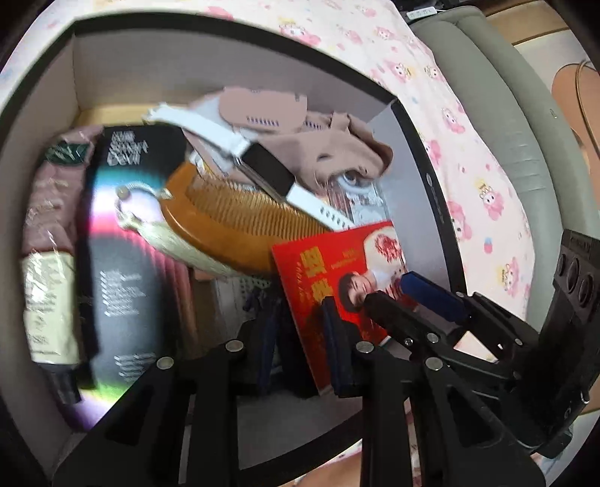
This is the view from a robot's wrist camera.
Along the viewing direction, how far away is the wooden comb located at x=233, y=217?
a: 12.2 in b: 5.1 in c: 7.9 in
b
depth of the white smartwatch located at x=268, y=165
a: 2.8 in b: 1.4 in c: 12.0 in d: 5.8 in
d
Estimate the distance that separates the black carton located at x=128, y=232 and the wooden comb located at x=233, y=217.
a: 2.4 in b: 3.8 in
a
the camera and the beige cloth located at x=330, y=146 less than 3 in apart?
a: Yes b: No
b
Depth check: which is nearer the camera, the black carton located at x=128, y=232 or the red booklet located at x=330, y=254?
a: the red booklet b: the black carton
b
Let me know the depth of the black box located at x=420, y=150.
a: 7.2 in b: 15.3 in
a
